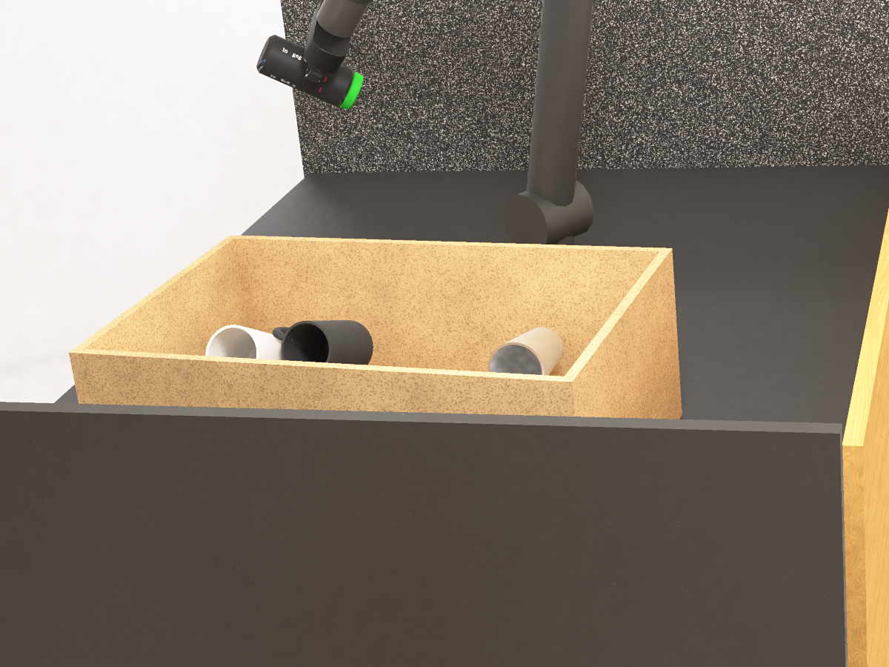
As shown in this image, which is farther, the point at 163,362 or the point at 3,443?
the point at 163,362

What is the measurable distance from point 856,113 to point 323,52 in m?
0.986

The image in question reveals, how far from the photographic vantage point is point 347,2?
8.770 feet

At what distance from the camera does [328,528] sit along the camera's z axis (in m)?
1.739

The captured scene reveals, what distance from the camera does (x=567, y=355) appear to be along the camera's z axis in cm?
231.8

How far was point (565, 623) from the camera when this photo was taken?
67.17 inches

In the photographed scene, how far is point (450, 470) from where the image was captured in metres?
1.677

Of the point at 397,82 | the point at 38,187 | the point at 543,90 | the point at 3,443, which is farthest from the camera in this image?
the point at 38,187

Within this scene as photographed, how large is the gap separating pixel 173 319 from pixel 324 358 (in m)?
0.193

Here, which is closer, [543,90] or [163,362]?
[163,362]

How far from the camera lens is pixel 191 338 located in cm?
234.0

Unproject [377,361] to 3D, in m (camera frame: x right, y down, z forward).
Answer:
(-0.088, 0.036, 2.424)

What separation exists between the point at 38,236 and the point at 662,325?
9.031 feet

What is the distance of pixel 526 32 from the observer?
324.1 centimetres

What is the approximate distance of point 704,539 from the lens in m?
1.632

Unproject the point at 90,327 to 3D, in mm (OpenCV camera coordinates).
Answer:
(-911, -14, 4761)

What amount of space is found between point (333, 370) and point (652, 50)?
4.598 ft
